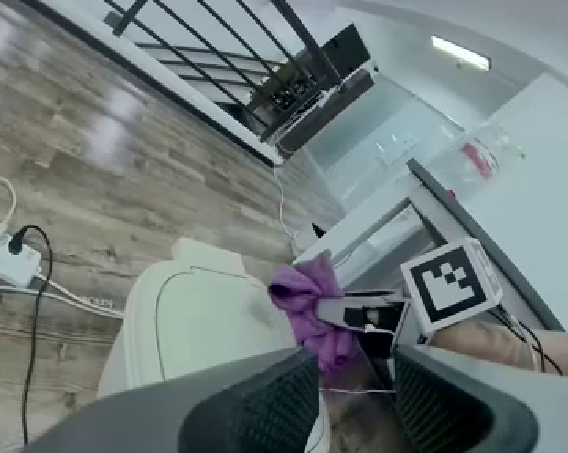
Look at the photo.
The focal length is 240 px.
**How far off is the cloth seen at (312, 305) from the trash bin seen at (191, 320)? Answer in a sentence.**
distance from the trash bin seen at (191, 320) to the cloth seen at (312, 305) is roughly 0.136 metres

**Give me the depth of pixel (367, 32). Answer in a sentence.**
Looking through the camera, pixel (367, 32) is about 3.696 metres away.

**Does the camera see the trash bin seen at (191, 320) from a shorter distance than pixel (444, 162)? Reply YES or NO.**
YES.

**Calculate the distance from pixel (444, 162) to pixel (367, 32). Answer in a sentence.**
A straight line from pixel (444, 162) to pixel (367, 32) would be 4.516 metres long.

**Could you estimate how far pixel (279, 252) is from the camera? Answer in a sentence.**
In camera coordinates, pixel (279, 252) has a depth of 1.349 metres.

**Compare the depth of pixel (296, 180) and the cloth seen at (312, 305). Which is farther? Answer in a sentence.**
In terms of distance to the camera, between pixel (296, 180) and the cloth seen at (312, 305) the larger belongs to pixel (296, 180).

